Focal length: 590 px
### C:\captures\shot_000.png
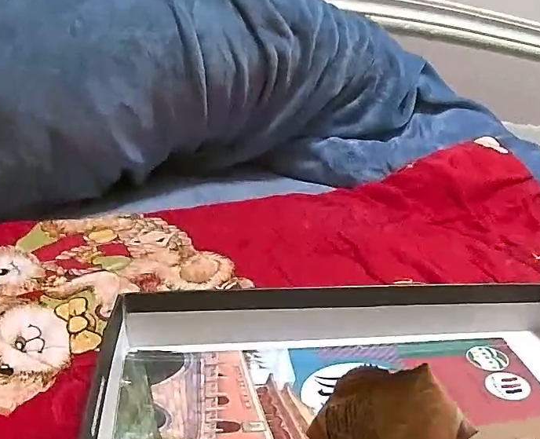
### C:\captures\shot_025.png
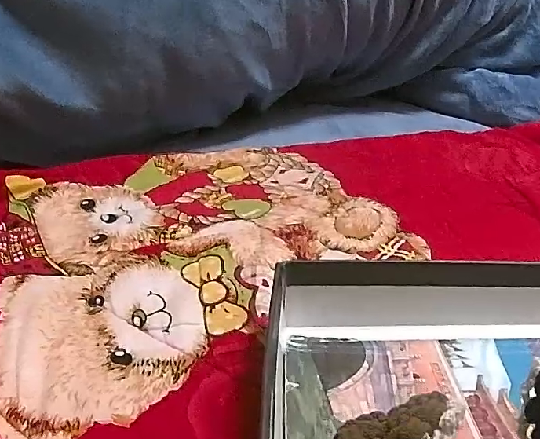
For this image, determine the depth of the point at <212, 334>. Roughly 0.306m
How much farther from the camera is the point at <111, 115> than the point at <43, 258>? Roughly 0.177m
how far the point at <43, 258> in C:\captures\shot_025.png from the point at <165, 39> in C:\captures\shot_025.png Roughly 0.249m
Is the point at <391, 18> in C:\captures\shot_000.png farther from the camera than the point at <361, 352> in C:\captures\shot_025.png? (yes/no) Yes
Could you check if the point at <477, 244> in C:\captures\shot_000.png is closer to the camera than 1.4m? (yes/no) Yes
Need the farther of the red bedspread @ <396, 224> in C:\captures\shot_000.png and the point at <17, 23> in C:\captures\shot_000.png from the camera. The red bedspread @ <396, 224> in C:\captures\shot_000.png
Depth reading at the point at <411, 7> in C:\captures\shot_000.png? Roughly 1.245m
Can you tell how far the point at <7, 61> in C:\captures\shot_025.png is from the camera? Roughly 0.473m
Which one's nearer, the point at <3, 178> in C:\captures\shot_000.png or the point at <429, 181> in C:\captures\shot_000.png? The point at <3, 178> in C:\captures\shot_000.png
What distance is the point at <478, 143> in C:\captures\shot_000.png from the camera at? Roughly 0.795m
